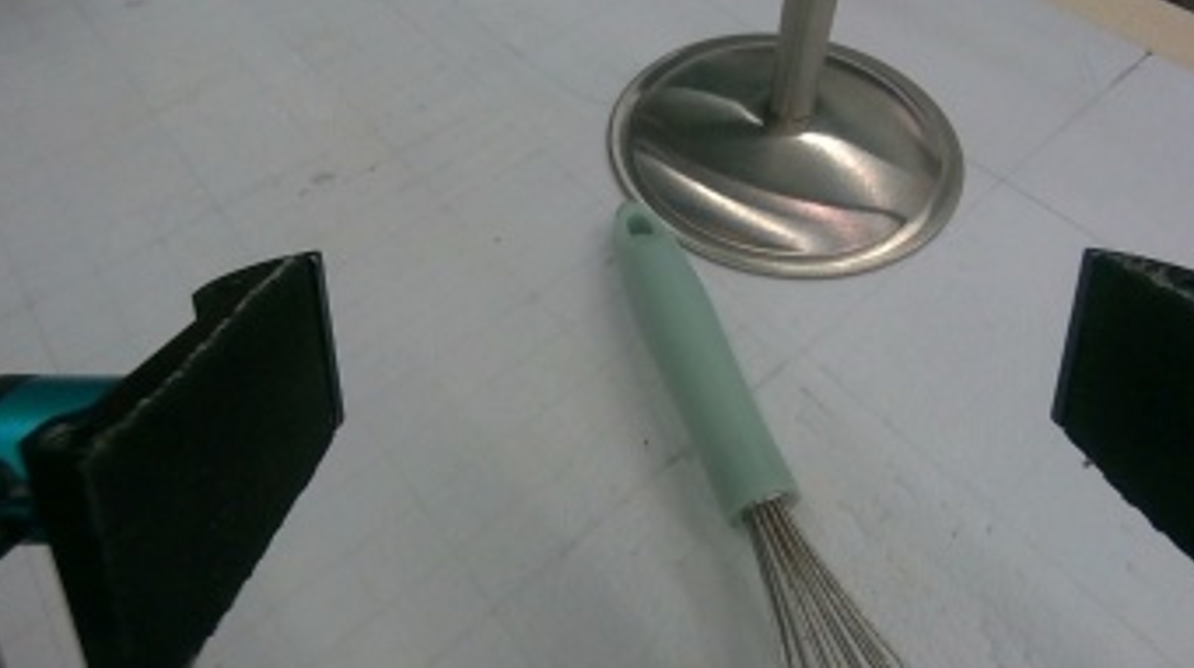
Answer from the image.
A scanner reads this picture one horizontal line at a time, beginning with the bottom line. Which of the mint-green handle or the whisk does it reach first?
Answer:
The whisk
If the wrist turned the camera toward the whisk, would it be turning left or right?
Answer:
Right
